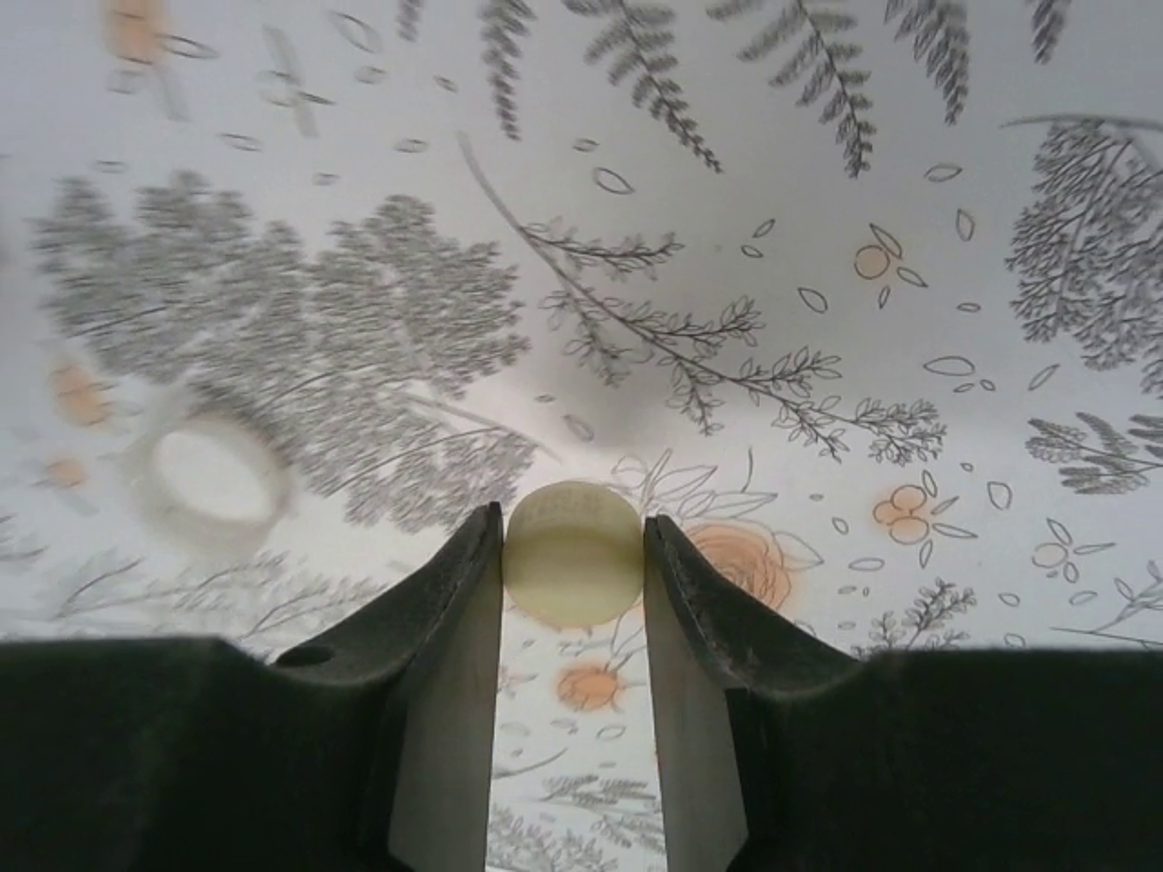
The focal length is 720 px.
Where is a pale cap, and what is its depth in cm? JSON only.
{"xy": [573, 562], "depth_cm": 13.9}
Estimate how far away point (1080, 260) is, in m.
0.15
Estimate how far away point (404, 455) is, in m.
0.19
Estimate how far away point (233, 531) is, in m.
0.20
